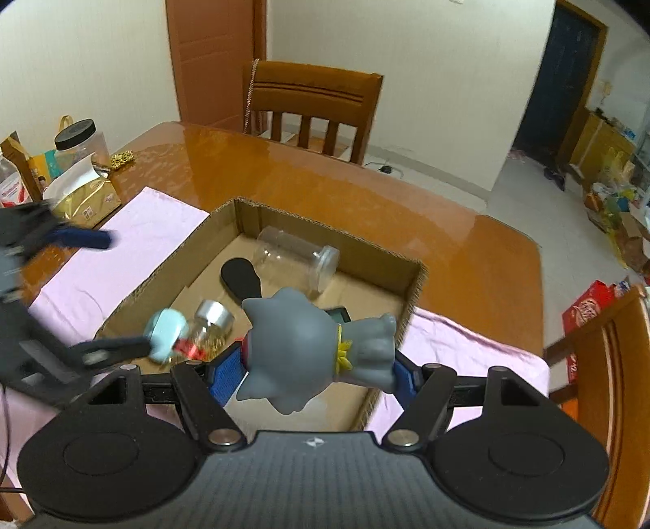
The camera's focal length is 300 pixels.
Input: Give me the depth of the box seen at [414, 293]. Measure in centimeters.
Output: 29.5 cm
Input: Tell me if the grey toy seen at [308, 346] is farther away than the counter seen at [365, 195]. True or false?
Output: false
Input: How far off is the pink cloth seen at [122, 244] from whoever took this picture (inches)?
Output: 15.6 in
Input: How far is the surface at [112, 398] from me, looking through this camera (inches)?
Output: 2.8 in
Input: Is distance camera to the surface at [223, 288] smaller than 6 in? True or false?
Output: false
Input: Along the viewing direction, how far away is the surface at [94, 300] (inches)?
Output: 13.2 in
